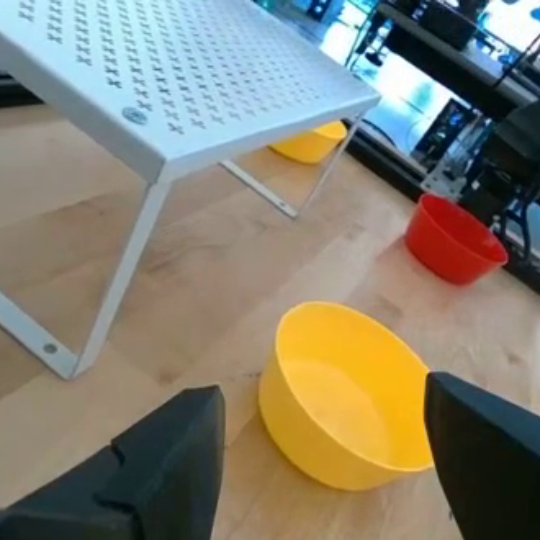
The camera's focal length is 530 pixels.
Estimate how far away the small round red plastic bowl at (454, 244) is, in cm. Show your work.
Physical size ≈ 10.1 cm
Edges: (414, 214), (488, 271)
Size in pixels = √((488 - 414)² + (271 - 214)²) = 93 px
Distance = focal length · physical size / size in pixels = 530 · 10.1 / 93 = 57.6 cm
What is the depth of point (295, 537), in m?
0.267
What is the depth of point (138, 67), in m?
0.239
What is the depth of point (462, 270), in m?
0.574
